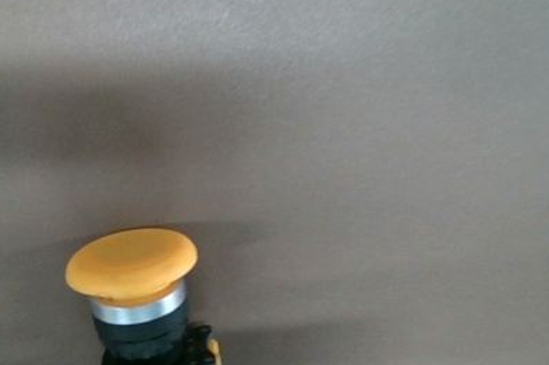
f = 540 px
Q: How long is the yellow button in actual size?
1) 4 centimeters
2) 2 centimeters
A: 1) 4 centimeters
